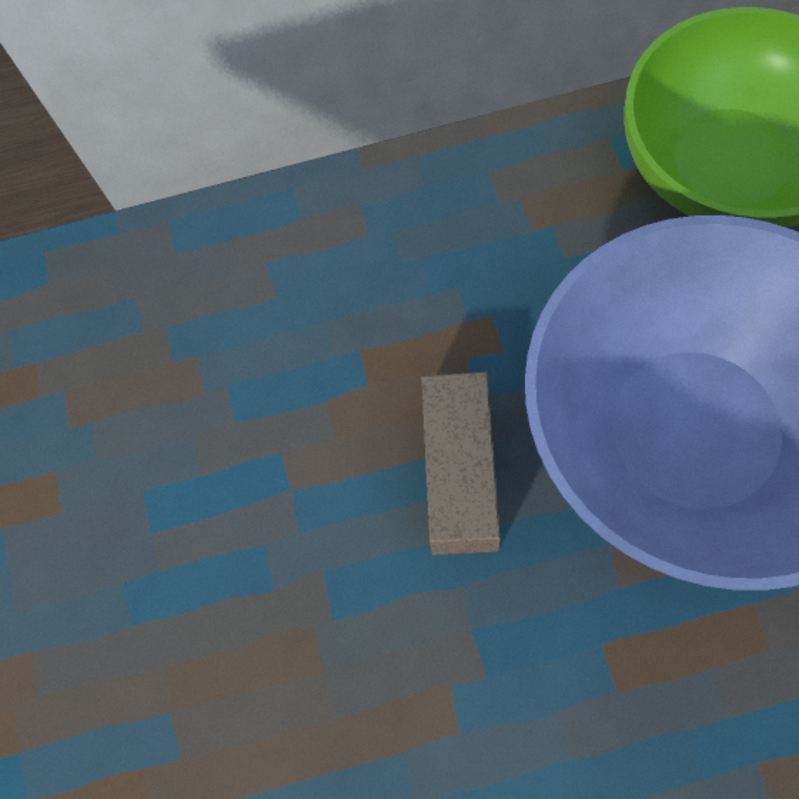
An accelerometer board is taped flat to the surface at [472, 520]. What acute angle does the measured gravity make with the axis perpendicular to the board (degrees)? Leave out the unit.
0

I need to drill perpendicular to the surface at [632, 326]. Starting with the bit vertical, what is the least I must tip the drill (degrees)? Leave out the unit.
51

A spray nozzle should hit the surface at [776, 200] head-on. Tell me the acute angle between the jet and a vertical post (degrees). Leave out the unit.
30

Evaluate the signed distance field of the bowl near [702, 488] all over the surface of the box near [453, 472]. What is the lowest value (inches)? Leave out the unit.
1.1

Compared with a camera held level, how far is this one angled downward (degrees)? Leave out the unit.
69

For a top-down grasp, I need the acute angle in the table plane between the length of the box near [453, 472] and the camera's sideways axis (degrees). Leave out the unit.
88

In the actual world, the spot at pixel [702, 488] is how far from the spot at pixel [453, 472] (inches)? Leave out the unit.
4.9

